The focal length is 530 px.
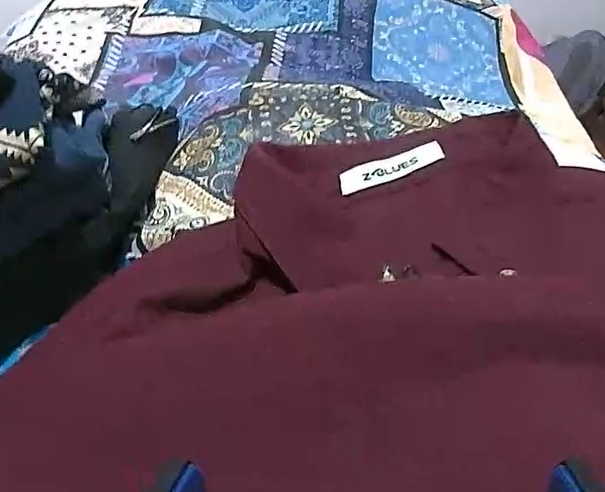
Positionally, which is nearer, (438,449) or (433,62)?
(438,449)

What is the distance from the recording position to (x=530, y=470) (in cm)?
15.2

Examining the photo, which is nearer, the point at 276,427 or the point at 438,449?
the point at 438,449

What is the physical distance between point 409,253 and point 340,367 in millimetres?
84

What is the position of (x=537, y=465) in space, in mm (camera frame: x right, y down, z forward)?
(78, 72, 153)

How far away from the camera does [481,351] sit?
0.199 m

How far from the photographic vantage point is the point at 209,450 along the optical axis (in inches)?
7.55

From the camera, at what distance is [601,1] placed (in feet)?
4.628

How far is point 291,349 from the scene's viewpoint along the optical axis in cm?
21.8

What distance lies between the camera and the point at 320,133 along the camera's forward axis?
0.346 meters

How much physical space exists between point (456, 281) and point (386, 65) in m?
0.481

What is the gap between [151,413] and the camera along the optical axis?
20.9 cm

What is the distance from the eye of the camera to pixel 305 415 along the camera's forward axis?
0.201 metres

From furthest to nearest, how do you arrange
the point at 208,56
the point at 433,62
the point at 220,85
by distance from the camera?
the point at 433,62 > the point at 208,56 > the point at 220,85

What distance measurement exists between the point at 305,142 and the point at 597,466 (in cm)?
26.5

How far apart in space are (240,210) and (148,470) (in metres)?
0.129

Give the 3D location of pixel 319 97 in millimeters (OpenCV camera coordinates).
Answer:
(10, -106, 368)
